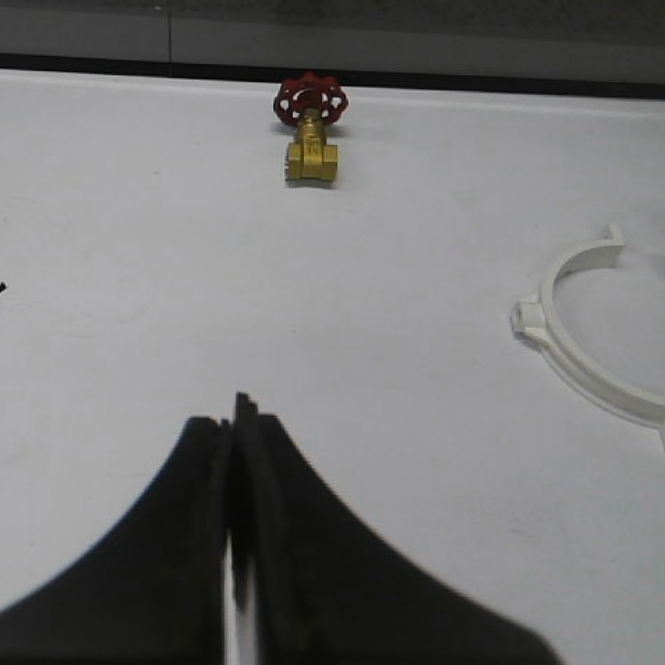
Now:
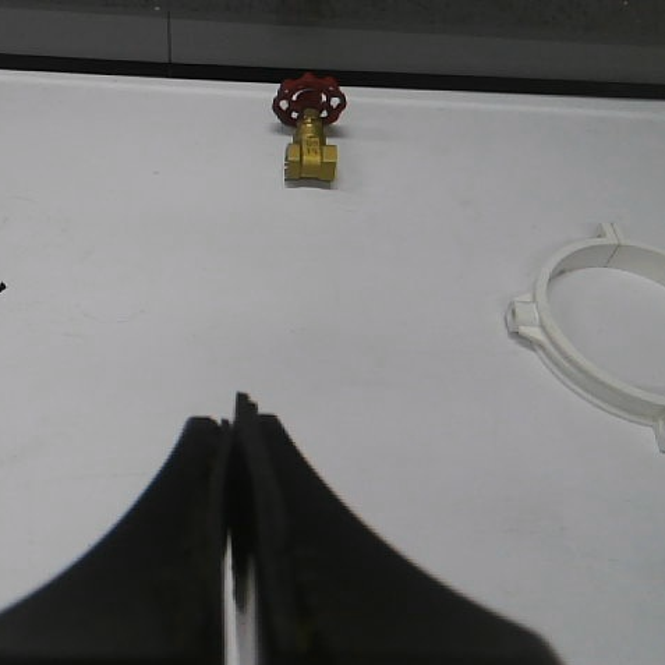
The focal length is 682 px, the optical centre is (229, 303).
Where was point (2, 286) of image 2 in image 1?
[2, 286]
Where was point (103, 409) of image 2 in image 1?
[103, 410]
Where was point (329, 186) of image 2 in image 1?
[330, 186]
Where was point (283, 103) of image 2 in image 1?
[284, 103]
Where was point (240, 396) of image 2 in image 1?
[240, 396]
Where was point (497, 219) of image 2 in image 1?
[500, 219]
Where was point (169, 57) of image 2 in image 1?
[169, 57]
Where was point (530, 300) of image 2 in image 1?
[536, 301]
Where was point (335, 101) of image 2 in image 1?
[336, 100]
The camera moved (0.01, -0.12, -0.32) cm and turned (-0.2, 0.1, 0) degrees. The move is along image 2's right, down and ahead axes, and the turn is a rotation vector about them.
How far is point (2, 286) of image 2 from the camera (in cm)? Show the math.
In image 1: (2, 286)
Lens distortion: small
Corrected for the turn = (2, 286) rotated by (0.2, -0.1, 0) degrees = (1, 284)
Disparity in y = 284 - 286 = -2 px, too small to triangulate
Depth by eye ≈ 41.1 cm
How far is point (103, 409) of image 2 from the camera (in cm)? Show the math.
In image 1: (103, 410)
Lens distortion: small
Corrected for the turn = (103, 410) rotated by (0.2, -0.1, 0) degrees = (102, 408)
Disparity in x = 102 - 103 = -1 px, too small to triangulate
Depth by eye ≈ 35.9 cm
